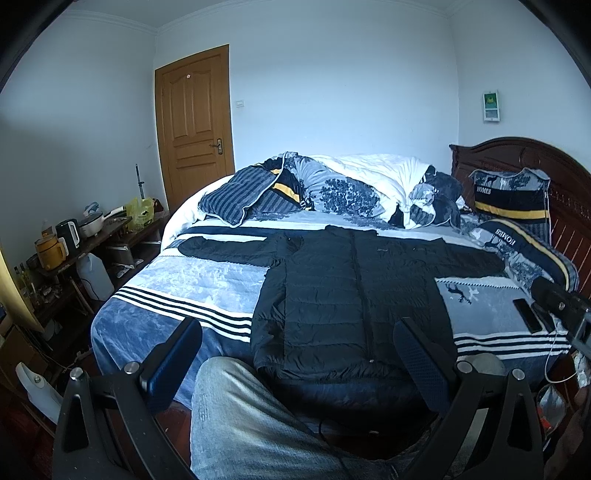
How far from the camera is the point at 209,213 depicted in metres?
1.188

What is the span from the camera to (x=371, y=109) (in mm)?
1758

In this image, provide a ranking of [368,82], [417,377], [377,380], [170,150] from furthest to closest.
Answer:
[170,150] → [368,82] → [377,380] → [417,377]

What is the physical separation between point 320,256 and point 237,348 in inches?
15.68

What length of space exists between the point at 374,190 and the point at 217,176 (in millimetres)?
1841

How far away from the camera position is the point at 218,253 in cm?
82.1

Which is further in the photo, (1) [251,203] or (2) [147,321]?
(1) [251,203]

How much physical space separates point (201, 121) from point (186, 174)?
0.661m

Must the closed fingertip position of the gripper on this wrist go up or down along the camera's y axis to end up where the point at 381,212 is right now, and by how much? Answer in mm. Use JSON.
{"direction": "up", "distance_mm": 240}

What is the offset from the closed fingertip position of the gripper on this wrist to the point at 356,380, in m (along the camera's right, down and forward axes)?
(0.116, 0.211, 0.243)

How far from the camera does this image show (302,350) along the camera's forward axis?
16.53 inches

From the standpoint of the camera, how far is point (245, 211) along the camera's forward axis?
1.151 metres

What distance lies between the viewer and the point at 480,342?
0.402m

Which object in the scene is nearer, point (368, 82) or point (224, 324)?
point (224, 324)

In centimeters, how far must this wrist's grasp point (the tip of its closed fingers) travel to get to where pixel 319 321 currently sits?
37.1

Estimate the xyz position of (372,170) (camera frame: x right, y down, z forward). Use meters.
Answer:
(0.432, -0.458, 1.159)

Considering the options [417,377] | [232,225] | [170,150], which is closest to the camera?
[417,377]

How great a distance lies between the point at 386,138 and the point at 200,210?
1.795m

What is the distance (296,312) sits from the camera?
51.2 centimetres

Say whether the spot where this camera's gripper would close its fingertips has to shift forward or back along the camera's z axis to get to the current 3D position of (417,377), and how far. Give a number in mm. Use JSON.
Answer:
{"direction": "back", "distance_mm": 52}

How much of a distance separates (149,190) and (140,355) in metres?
2.439

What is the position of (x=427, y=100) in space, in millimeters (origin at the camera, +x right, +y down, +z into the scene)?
(1303, -1505, 1583)

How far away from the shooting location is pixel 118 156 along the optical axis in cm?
161.7

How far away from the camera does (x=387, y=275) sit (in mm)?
628

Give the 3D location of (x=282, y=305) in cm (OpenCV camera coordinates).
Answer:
(-3.2, 12.9, 53.5)

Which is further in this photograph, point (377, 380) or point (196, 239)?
point (196, 239)

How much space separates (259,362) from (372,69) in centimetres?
241.7
